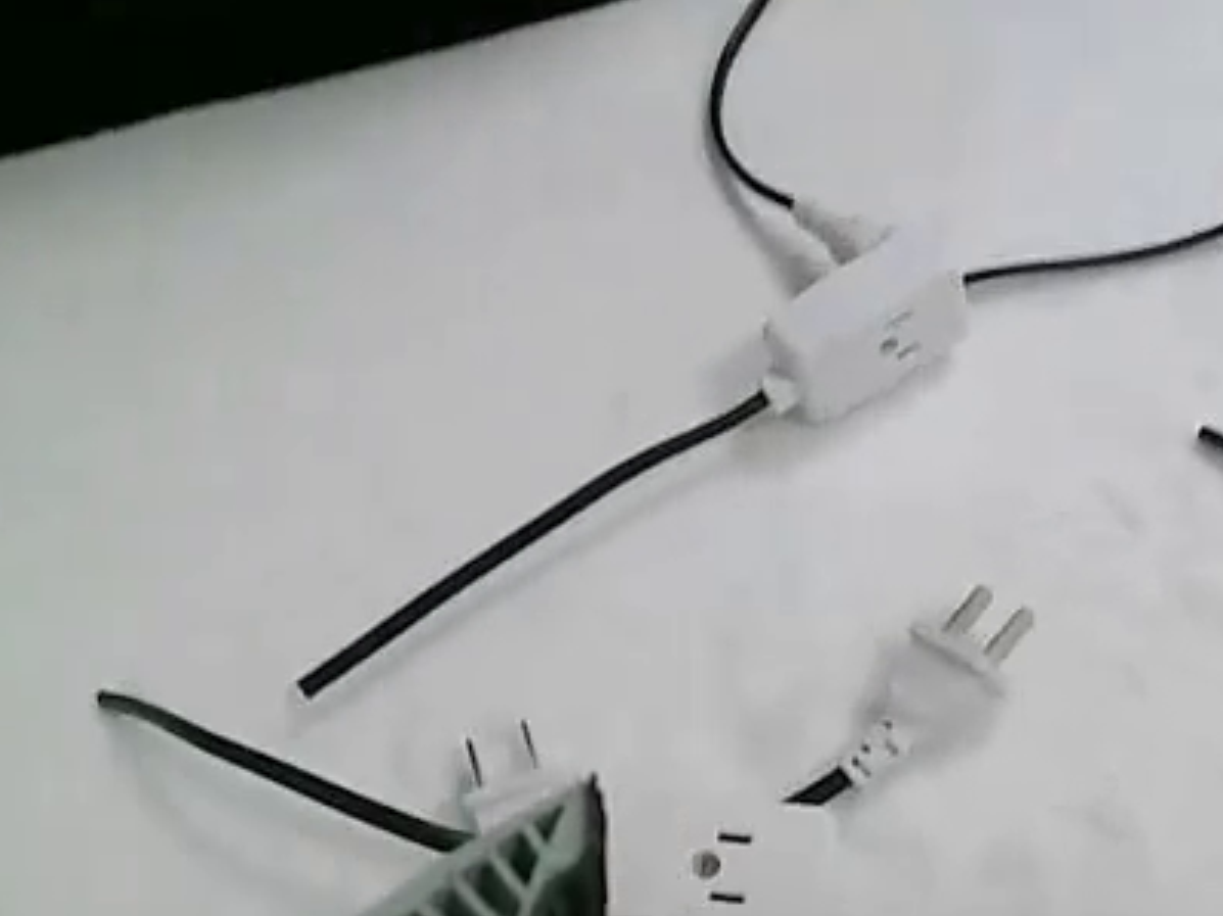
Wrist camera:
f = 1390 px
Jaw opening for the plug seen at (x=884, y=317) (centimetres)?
2.9 centimetres

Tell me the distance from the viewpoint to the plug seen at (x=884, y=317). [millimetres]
307 millimetres

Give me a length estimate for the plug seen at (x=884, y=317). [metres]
0.049 metres

